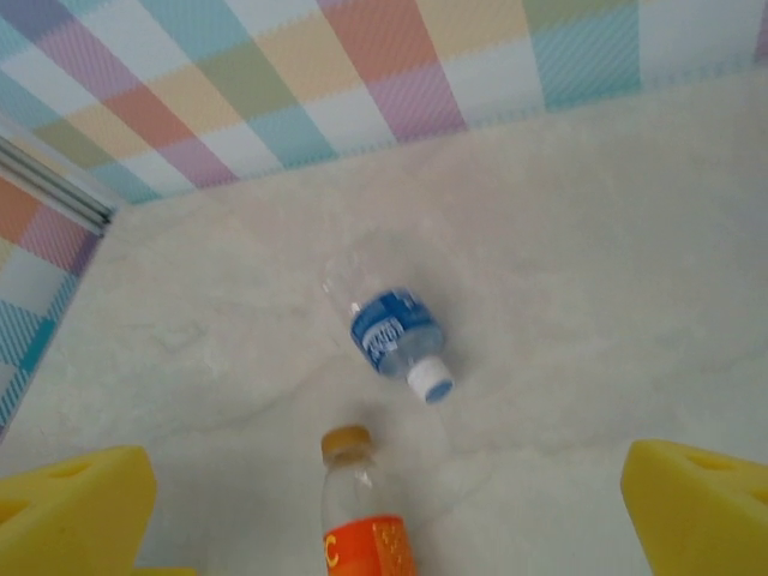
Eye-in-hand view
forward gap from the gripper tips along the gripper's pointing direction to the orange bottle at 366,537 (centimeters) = 13.3
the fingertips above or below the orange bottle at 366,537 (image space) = above
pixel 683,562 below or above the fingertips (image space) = below
